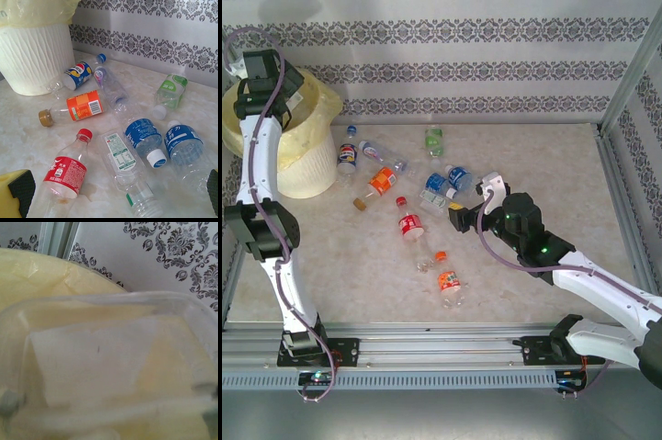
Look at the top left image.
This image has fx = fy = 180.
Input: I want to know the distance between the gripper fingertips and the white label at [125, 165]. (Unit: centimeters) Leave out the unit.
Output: 20.4
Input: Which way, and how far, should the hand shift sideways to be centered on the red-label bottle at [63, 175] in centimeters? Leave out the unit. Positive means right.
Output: -9.0
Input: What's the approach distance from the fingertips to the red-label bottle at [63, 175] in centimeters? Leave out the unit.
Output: 14.1
